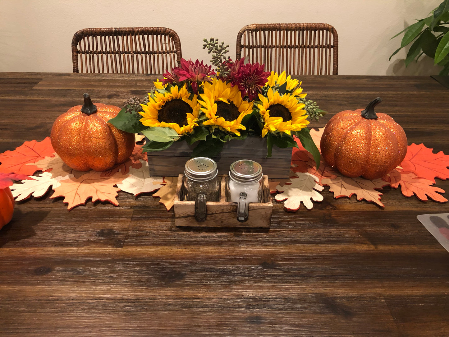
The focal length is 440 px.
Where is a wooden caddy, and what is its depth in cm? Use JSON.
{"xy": [223, 209], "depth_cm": 72.7}
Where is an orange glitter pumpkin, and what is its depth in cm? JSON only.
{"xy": [363, 143], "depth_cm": 79.9}
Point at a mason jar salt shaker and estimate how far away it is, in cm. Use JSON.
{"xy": [201, 184], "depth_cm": 72.8}
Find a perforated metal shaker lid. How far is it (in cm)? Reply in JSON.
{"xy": [200, 169], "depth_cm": 71.5}
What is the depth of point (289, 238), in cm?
72.7
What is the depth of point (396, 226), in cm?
75.4
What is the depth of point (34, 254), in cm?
68.8
